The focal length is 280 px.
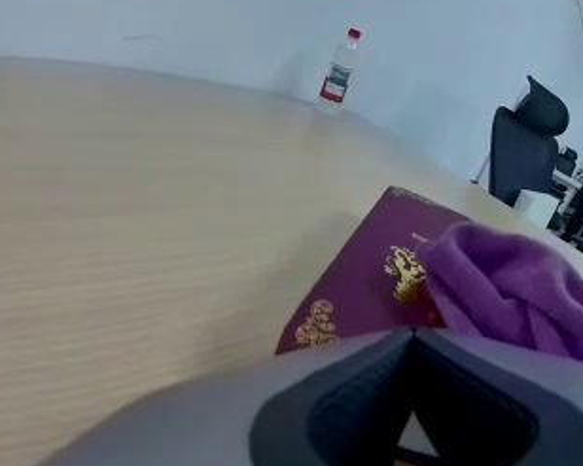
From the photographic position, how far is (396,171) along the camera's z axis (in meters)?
0.486

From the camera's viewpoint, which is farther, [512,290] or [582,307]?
[512,290]

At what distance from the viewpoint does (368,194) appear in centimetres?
36.5

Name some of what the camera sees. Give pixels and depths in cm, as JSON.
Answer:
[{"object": "book", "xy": [364, 271], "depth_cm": 16.5}]

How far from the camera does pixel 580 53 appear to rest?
136.2 cm

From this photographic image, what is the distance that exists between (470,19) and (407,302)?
51.72 inches

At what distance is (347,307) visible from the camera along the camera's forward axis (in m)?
0.143

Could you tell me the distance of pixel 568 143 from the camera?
2.584m

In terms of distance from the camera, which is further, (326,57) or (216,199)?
(326,57)

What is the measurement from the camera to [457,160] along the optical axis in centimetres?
143.4

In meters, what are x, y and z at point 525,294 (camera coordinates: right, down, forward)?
(0.093, 0.030, 0.092)

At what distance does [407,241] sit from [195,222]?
164 millimetres

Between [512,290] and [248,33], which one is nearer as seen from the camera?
[512,290]

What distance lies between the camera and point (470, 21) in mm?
831

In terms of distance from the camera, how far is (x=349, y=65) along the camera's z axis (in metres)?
0.663

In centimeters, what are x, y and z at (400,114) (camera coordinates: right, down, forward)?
(41.6, -48.0, 102.8)

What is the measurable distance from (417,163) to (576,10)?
2.288m

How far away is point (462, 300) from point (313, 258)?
0.133 meters
